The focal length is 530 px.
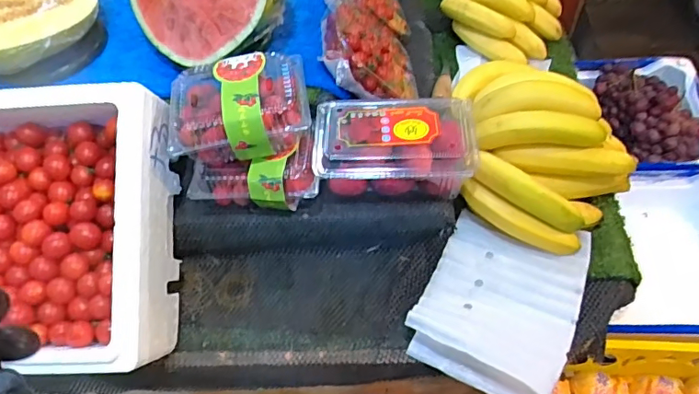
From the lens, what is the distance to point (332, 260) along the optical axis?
2.168 ft

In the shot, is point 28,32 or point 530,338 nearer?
point 530,338

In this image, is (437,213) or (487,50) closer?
(437,213)

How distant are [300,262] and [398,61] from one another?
0.944 feet

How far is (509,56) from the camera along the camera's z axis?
2.574ft

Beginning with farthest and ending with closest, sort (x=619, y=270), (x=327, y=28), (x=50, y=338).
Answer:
1. (x=327, y=28)
2. (x=619, y=270)
3. (x=50, y=338)

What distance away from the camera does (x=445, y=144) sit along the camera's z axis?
1.850 ft

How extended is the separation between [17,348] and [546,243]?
0.504 m

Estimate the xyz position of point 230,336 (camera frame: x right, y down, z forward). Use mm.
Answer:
(-139, 163, 615)

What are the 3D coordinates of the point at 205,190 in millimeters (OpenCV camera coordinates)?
(-170, -8, 622)

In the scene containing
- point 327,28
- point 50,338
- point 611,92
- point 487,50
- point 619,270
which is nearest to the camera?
point 50,338

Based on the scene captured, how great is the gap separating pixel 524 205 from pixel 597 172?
0.318 ft

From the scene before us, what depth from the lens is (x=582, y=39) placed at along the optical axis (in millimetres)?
2016

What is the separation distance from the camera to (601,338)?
567 millimetres

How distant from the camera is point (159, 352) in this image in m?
0.565

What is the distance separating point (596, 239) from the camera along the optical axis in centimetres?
62.5

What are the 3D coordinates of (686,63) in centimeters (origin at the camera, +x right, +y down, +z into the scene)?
(83.2, -32.8, 129.7)

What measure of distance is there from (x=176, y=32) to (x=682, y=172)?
3.469ft

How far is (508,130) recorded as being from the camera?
579mm

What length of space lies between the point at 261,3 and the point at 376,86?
0.168 m

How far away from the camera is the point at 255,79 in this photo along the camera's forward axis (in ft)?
1.824

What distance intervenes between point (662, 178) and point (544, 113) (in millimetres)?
725
